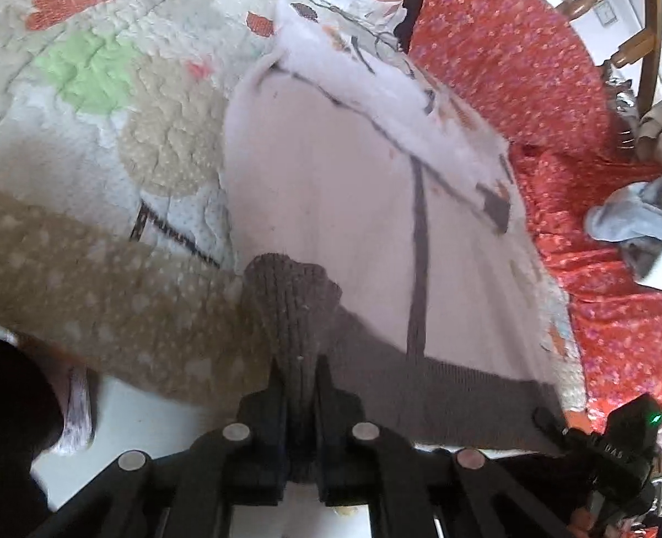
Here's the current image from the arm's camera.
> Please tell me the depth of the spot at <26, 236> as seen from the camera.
126 millimeters
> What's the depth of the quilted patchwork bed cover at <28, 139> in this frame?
130 millimeters
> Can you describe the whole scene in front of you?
A pale pink knitted garment with dark grey trim is spread out on a light quilted cover decorated with colourful patches. Bright red patterned fabric lies along the right side, with a grey cloth resting on it. Black gripper parts reach in from the bottom of the view.
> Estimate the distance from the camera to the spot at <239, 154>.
211 millimeters
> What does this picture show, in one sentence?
It shows black grippers working with a pale pink and dark grey knitted garment laid on a patterned quilt.
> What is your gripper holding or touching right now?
The gripper at the bottom is holding the dark grey ribbed part of the pale pink garment.
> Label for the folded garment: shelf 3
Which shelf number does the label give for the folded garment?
Shelf 3
